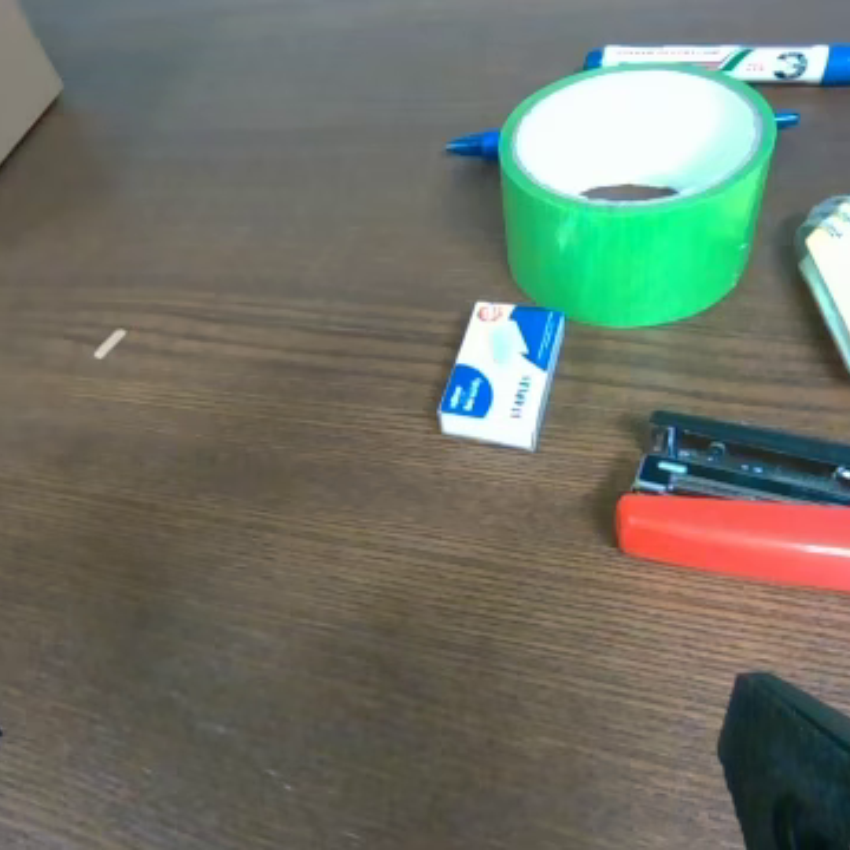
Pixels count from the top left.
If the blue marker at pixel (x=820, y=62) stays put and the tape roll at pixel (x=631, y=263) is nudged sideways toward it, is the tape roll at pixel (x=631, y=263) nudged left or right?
right
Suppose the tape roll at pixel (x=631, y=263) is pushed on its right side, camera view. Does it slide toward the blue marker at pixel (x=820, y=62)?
no
